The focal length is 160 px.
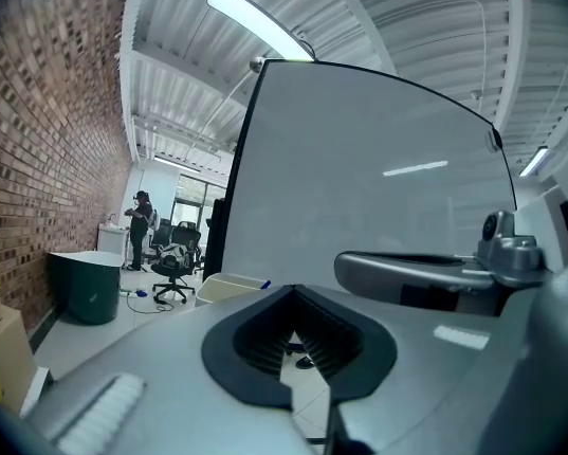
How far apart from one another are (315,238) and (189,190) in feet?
13.93

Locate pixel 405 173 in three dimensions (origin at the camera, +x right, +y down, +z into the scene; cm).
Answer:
(32.9, -14.2, 35.0)

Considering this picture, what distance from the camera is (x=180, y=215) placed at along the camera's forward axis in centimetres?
365.8

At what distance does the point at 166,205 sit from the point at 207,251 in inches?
170.58

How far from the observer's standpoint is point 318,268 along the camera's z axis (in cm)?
34.0

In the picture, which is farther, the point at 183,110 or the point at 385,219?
the point at 183,110

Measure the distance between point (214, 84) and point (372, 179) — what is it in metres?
2.35

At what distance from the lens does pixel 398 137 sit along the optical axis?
1.186 ft

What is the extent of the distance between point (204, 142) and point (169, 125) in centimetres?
81.4

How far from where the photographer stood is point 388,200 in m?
0.34

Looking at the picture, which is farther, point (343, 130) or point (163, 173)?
point (163, 173)

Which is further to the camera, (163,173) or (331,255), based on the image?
(163,173)

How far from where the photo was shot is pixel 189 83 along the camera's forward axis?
1564mm

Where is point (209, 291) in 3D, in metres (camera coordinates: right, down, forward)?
(-0.141, 0.124, 0.284)

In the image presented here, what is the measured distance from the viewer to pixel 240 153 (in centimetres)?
37.5

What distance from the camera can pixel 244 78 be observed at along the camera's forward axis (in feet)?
4.70

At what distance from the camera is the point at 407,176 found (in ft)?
1.14

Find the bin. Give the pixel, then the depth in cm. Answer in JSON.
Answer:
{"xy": [232, 285], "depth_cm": 30.0}
